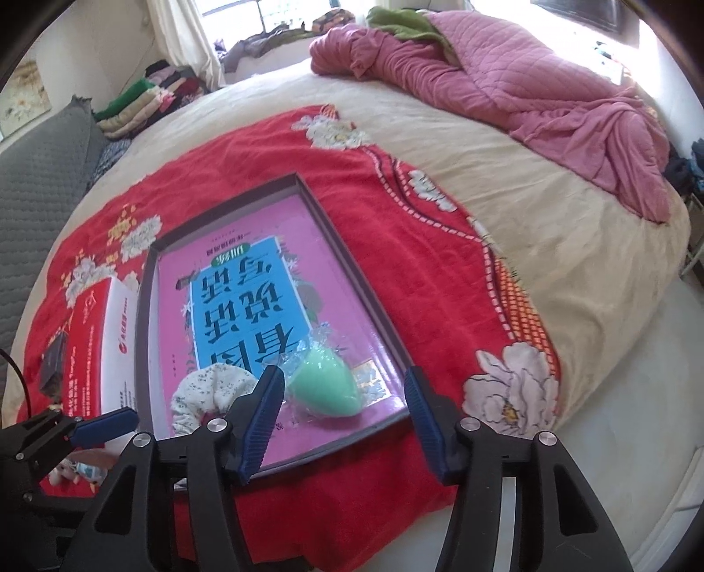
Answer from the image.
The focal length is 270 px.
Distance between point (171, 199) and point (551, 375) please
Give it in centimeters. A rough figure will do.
Looks like 61 cm.
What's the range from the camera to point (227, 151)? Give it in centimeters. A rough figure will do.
Approximately 44 cm.
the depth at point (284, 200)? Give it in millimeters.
The camera is 326 mm from point (284, 200).
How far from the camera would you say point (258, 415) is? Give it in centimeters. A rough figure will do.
About 8 cm.
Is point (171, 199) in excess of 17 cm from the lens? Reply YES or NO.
YES
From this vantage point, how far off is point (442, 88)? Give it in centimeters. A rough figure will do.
Depth: 45 cm.
